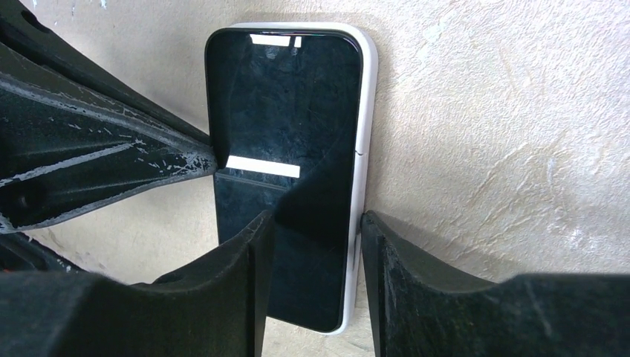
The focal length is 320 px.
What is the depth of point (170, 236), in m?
0.226
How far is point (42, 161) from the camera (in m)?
0.118
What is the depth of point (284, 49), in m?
0.132
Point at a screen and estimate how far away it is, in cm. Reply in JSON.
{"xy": [282, 104], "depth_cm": 13.9}
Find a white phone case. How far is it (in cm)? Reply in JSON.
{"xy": [365, 119], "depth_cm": 13.1}
